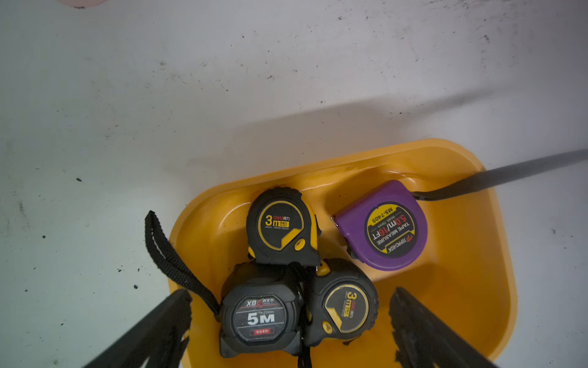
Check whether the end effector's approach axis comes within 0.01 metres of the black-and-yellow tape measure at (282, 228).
no
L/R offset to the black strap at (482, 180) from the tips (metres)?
0.141 metres right
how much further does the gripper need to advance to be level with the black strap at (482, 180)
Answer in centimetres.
around 7.2 centimetres
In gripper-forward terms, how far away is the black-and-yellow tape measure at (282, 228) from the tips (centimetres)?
around 7.2 centimetres
